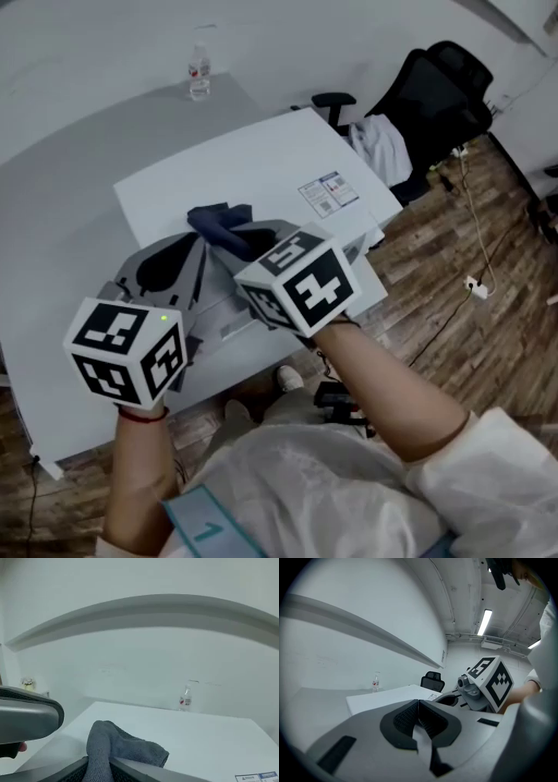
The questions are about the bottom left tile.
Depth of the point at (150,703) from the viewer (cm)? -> The camera is 90.7 cm from the point at (150,703).
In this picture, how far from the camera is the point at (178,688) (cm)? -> Depth: 86.3 cm.
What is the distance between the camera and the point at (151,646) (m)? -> 0.873 m or so.
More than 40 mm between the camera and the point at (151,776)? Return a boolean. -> True
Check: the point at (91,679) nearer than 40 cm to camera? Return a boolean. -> False
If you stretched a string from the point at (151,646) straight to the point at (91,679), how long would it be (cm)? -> They're about 56.6 cm apart.
